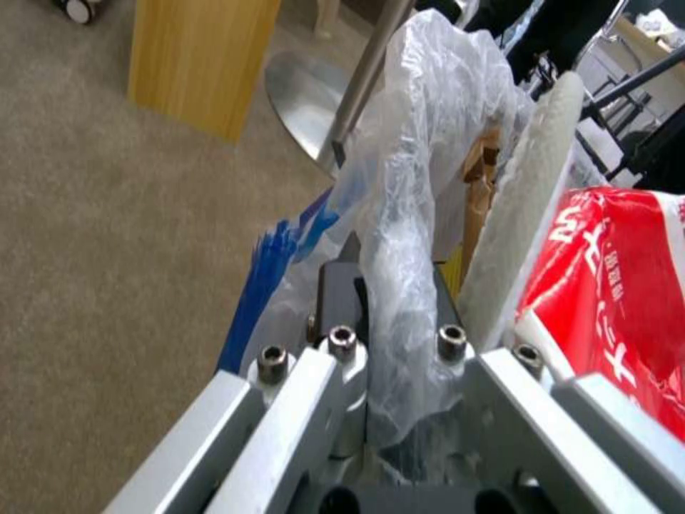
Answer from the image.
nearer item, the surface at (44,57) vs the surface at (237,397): The surface at (237,397).
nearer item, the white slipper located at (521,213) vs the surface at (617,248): The white slipper located at (521,213).
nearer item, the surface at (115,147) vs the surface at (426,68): The surface at (426,68).
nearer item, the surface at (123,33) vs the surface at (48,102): The surface at (48,102).
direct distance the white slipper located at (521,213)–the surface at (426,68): 6.2 cm.
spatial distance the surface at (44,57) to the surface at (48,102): 10.3 cm.
